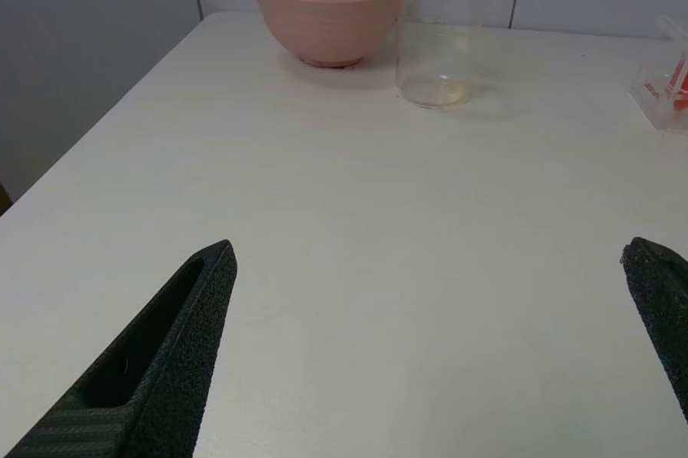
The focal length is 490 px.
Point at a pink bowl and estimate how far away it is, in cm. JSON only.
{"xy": [332, 31], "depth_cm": 45.8}
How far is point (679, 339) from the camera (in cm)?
9.8
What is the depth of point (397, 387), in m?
0.24
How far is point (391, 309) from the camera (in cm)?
28.0
